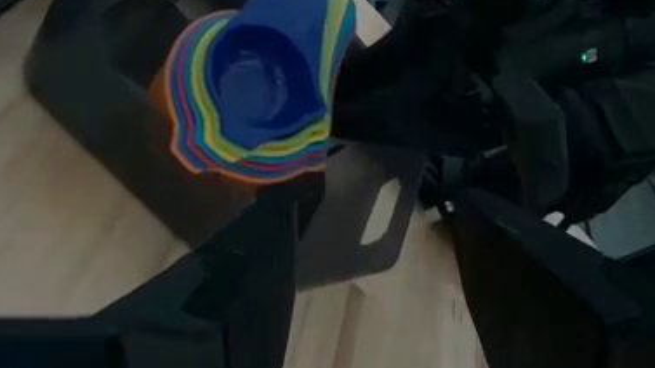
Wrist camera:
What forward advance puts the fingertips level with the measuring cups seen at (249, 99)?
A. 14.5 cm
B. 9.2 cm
A
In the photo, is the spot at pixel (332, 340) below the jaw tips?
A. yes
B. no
A
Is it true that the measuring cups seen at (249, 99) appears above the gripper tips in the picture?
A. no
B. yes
B
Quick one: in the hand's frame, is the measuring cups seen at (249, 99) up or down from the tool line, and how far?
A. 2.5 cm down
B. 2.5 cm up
A
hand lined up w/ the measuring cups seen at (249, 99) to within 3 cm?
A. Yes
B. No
B
